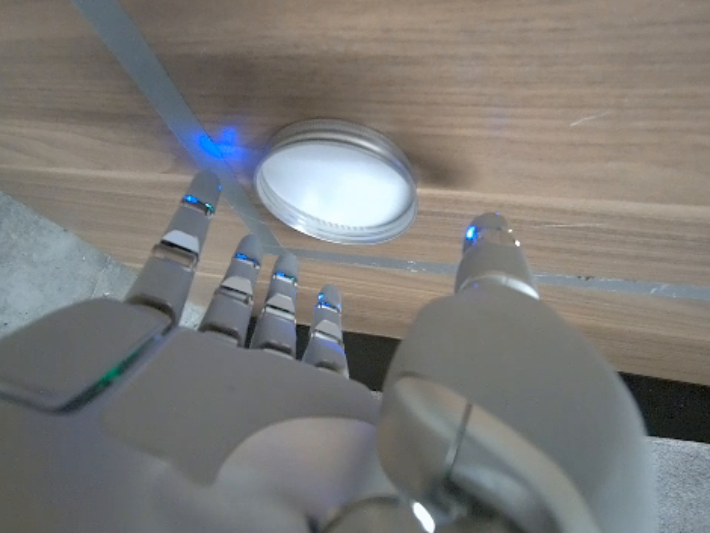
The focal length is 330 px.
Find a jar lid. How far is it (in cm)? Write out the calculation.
Pixel: (333, 181)
Opposite edges: (261, 163), (416, 201)
Span in pixels = √((416 − 261)² + (201 − 163)²) = 160 px
Actual span ≈ 7.9 cm
Depth = focal length × actual span ÷ span in pixels = 330 × 7.9 ÷ 160 = 16.3 cm
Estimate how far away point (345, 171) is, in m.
0.159
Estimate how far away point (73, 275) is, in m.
0.356
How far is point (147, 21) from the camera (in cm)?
11.9
